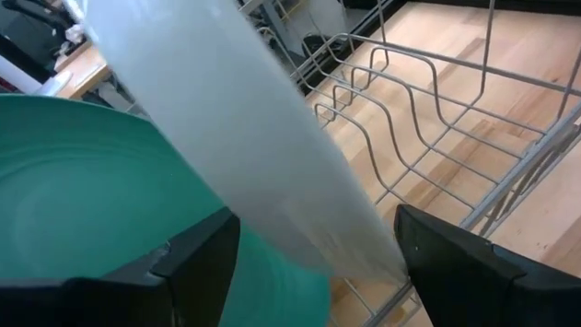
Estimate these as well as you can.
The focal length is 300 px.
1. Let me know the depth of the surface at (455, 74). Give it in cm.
About 30.7 centimeters
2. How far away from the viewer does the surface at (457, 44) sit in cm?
About 32.8 centimeters
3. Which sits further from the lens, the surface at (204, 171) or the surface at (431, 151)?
The surface at (431, 151)
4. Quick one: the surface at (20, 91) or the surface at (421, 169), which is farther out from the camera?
The surface at (20, 91)
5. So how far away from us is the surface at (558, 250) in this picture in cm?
About 19.0 centimeters
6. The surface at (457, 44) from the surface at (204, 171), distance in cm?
About 35.6 centimeters
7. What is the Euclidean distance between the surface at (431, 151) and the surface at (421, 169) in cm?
About 2.0 centimeters
